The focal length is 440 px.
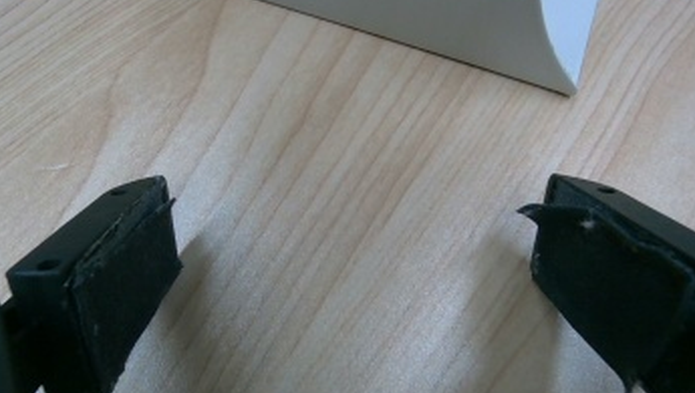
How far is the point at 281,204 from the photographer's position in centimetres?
10.5

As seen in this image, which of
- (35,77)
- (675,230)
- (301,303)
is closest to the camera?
(675,230)

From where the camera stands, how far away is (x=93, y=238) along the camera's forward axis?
0.213 feet

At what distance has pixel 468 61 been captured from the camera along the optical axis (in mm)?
126

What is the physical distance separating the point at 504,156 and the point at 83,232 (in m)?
0.097

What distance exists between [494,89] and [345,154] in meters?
0.047

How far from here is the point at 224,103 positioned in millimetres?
117

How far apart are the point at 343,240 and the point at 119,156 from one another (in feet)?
0.200

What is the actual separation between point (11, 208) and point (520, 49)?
133 millimetres

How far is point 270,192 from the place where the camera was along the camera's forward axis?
107 mm

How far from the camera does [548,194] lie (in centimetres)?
9.4

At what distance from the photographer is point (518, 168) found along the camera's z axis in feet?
0.373

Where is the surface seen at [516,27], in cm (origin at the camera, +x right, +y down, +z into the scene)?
(4.1, -4.1, 11.0)

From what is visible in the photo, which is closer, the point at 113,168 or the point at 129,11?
the point at 113,168

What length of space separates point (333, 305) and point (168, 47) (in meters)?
0.088

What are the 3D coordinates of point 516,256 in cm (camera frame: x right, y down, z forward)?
(3.9, 1.4, 10.3)

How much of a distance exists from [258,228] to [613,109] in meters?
0.101

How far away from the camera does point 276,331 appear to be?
0.092 meters

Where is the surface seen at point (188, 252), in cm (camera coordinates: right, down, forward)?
(-3.7, 1.3, 9.9)

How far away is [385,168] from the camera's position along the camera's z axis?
111mm

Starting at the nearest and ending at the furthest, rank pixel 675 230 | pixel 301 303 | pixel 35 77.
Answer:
1. pixel 675 230
2. pixel 301 303
3. pixel 35 77

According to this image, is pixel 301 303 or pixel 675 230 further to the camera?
pixel 301 303

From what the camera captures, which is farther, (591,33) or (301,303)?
(591,33)
